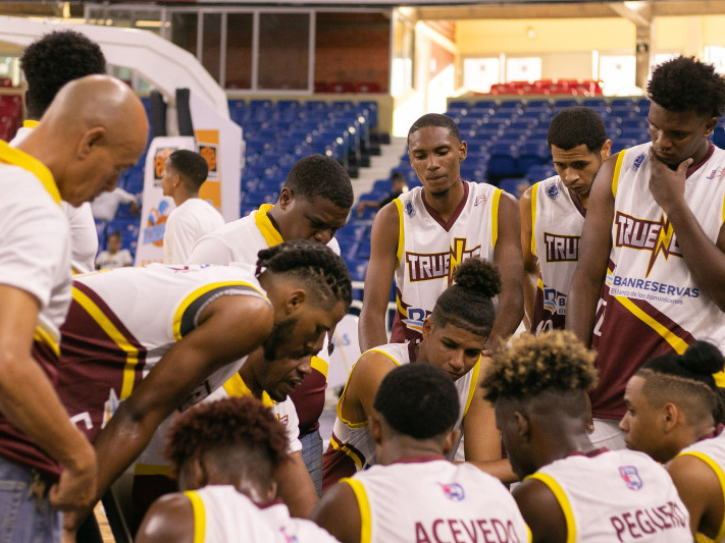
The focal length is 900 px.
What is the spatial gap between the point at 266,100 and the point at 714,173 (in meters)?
17.2

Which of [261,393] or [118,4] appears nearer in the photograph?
[261,393]

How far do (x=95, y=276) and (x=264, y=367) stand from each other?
0.54 meters

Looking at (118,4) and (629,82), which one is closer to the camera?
(118,4)

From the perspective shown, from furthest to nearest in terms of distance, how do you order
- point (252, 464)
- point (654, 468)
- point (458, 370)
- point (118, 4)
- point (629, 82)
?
point (629, 82) > point (118, 4) > point (458, 370) > point (654, 468) > point (252, 464)

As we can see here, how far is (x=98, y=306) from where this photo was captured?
7.14 ft

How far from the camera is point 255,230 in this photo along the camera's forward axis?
12.1 ft

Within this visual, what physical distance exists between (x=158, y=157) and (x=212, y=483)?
6531 millimetres

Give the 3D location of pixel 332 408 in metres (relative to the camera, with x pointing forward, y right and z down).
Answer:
(8.22, -0.27, 1.25)

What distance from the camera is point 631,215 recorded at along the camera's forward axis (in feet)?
10.6

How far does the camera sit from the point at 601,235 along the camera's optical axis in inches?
132

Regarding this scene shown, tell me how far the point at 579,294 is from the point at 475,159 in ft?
37.2

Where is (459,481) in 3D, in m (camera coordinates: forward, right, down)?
(2.18, 0.24, 0.51)

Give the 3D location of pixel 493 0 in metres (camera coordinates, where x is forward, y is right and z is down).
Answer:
(18.78, 2.75, -5.70)

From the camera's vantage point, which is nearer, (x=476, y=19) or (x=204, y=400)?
(x=204, y=400)

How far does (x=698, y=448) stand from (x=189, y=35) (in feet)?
63.1

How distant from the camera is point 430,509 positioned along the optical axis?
212cm

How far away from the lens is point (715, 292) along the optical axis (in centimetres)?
302

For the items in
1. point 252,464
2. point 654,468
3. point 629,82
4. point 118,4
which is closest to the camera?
point 252,464

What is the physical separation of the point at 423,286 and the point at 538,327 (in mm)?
580

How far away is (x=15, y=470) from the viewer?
1935mm

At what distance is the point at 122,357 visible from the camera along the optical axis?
7.20 feet

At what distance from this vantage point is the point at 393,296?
9769 mm
